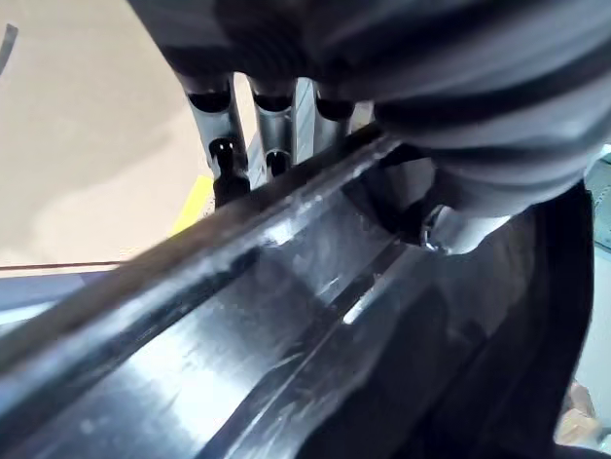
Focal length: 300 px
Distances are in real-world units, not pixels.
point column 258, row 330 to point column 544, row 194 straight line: 3.1in
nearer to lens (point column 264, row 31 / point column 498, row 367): point column 264, row 31
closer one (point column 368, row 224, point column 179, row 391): point column 179, row 391
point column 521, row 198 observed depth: 2.8in
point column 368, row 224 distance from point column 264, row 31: 2.5in
